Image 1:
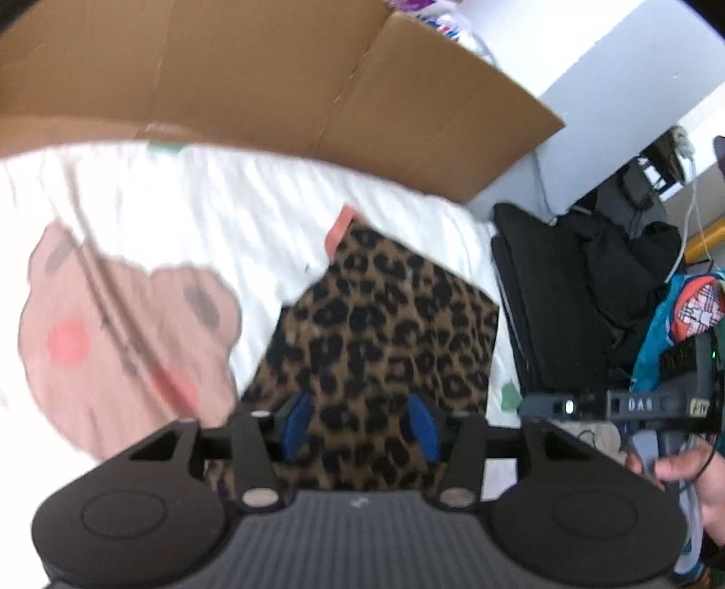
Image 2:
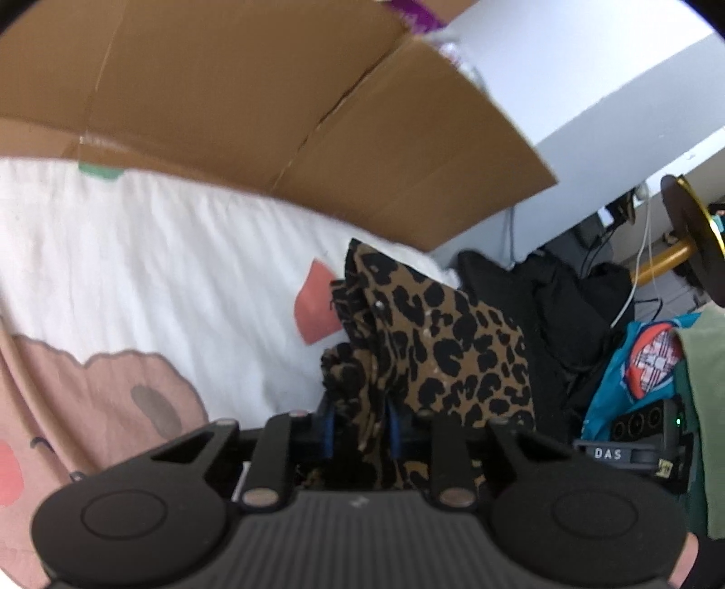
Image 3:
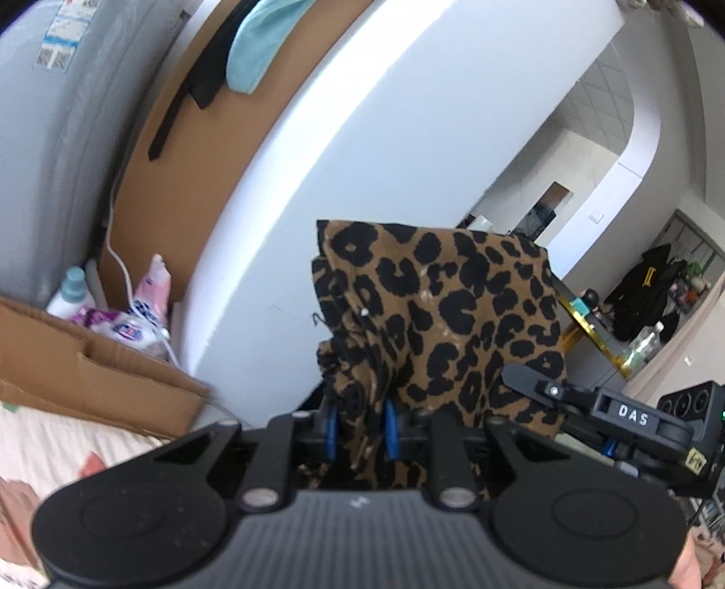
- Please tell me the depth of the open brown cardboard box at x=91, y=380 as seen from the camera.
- In camera coordinates, the open brown cardboard box at x=91, y=380 has a depth of 0.40 m.
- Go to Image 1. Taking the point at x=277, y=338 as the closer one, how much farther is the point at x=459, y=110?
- Compared with the point at x=277, y=338, the point at x=459, y=110 is farther from the lens by 0.06 m.
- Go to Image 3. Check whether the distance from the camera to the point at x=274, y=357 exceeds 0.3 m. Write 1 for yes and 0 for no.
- 1
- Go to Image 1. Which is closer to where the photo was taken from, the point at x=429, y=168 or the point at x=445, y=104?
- Comparing the point at x=429, y=168 and the point at x=445, y=104, the smaller distance from the camera belongs to the point at x=445, y=104.
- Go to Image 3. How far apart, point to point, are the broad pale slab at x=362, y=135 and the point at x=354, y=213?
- The 3D distance between the broad pale slab at x=362, y=135 and the point at x=354, y=213 comes to 0.10 m.
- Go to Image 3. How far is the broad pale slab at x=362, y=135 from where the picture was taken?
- The camera is separated from the broad pale slab at x=362, y=135 by 0.34 m.
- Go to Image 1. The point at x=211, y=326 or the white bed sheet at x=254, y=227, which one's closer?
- The nearer to the camera, of the white bed sheet at x=254, y=227 and the point at x=211, y=326, is the point at x=211, y=326.
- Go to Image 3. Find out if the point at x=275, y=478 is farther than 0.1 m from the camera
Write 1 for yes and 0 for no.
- 0
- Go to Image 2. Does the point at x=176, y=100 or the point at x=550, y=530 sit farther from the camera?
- Of the point at x=176, y=100 and the point at x=550, y=530, the one with the larger depth is the point at x=176, y=100.
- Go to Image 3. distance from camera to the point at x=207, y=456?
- The camera sees the point at x=207, y=456 at a depth of 0.07 m.
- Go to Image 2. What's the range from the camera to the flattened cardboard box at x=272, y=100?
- Looking through the camera, the flattened cardboard box at x=272, y=100 is about 0.20 m away.
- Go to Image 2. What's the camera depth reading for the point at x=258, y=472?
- Looking through the camera, the point at x=258, y=472 is about 0.07 m away.
